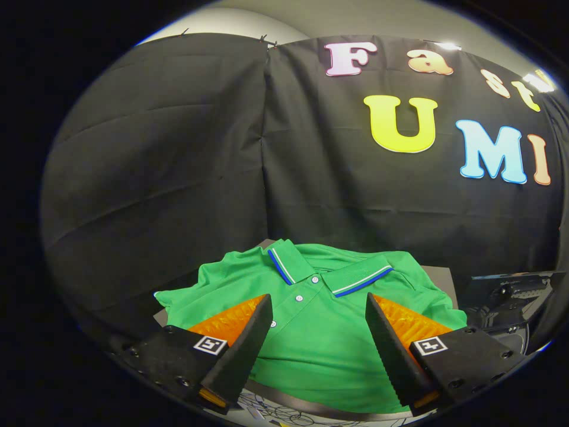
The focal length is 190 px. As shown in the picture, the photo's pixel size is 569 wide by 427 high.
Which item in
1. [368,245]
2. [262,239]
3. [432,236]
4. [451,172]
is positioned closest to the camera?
[451,172]

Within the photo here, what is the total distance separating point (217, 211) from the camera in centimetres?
71.9

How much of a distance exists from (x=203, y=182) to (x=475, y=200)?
1087 mm

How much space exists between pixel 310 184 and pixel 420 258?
645 mm

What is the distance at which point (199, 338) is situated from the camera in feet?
0.225

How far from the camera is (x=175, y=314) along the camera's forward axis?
0.600ft

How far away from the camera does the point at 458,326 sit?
104 mm

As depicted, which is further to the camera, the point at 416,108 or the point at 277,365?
the point at 416,108

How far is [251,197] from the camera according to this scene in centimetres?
83.0

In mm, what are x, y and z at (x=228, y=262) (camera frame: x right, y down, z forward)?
(-94, 89, 300)

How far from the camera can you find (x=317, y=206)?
0.873 meters

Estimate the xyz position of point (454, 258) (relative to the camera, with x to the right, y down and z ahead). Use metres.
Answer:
(0.758, 0.235, 0.605)

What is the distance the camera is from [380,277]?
0.225m

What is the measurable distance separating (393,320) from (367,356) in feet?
0.286

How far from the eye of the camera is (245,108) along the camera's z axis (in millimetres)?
703

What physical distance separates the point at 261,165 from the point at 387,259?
71.5 cm

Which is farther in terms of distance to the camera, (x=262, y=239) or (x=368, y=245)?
(x=262, y=239)

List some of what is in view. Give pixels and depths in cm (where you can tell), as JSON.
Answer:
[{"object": "green polo shirt", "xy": [319, 320], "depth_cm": 18.0}, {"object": "black cloth wall", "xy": [177, 177], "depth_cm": 57.4}, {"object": "raised lid", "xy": [509, 291]}]
